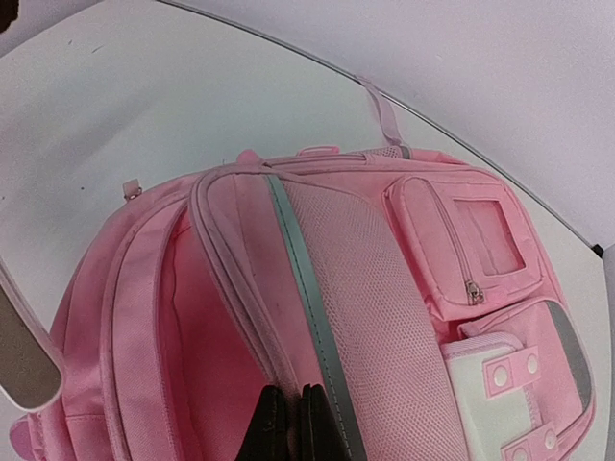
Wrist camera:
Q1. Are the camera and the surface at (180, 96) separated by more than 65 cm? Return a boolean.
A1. False

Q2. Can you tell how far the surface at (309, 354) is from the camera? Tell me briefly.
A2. The depth is 12.6 cm.

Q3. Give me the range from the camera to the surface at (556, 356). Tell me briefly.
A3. Somewhere near 19.8 cm.

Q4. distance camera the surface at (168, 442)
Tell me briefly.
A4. It's roughly 11.9 cm from the lens.

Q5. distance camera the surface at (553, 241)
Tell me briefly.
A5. The surface at (553, 241) sits about 44.2 cm away.

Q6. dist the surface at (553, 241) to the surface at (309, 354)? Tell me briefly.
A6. That's roughly 52.4 cm.

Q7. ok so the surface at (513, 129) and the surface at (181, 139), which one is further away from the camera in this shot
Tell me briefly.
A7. The more distant is the surface at (513, 129).

